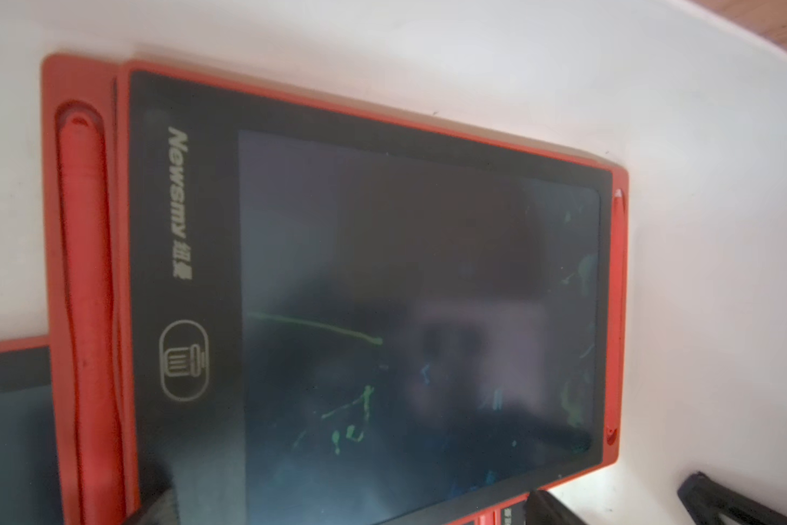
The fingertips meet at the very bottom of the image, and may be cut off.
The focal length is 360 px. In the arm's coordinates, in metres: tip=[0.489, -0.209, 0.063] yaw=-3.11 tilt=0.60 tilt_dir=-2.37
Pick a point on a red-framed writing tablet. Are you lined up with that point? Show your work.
Red-framed writing tablet: at (396, 322)
Spot straight below the gripper: (317, 467)
Error right in the picture ≈ 0.030 m
Error up in the picture ≈ 0.042 m
Picture right, in the arm's axes = (cos(yaw), sin(yaw)) = (cos(-3.11), sin(-3.11)) = (-1.000, -0.032)
Picture up, in the arm's axes = (-sin(yaw), cos(yaw)) = (0.032, -1.000)
Move = error right × picture right + error up × picture up = 0.030 × (-1.000, -0.032) + 0.042 × (0.032, -1.000) = (-0.029, -0.043) m
New position = tip + move = (0.489, -0.209) + (-0.029, -0.043) = (0.460, -0.252) m
Distance to move = √((-0.029)² + (-0.043)²) = 0.052 m
Lined up (within 0.02 m)? 0.052 ≥ 0.02, so no
